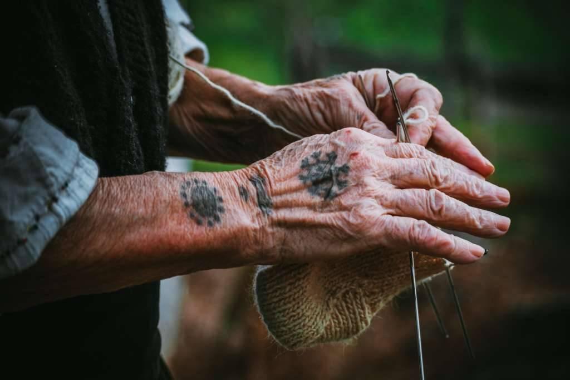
The knitted sock — depth?

approx. 57.1 cm

